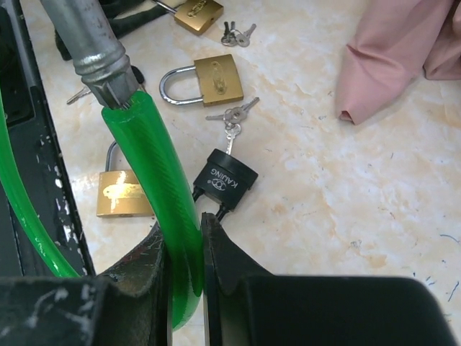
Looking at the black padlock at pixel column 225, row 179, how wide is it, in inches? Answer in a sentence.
In reality, the black padlock at pixel column 225, row 179 is 2.0 in wide.
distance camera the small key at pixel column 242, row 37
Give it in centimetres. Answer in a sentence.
The depth of the small key at pixel column 242, row 37 is 42.4 cm.
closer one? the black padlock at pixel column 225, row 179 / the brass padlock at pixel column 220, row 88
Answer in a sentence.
Weighing the black padlock at pixel column 225, row 179 against the brass padlock at pixel column 220, row 88 for camera distance, the nearer is the black padlock.
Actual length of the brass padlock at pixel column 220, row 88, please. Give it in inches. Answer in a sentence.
The longest visible dimension of the brass padlock at pixel column 220, row 88 is 4.0 in.
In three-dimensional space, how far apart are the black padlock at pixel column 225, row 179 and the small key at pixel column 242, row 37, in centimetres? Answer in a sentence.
The vector from the black padlock at pixel column 225, row 179 to the small key at pixel column 242, row 37 has a length of 21.6 cm.
